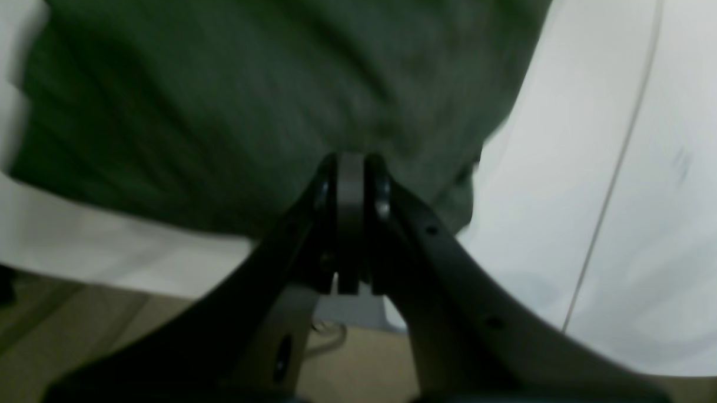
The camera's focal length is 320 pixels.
Query: Give me the depth of pixel (711, 287). I need it in mm. Number only.
Result: 178
Query: Give me the depth of pixel (680, 196). I need it in mm. Number only.
Result: 170
Query: Give me the depth of pixel (547, 180). I need it in mm. Number only.
Result: 166
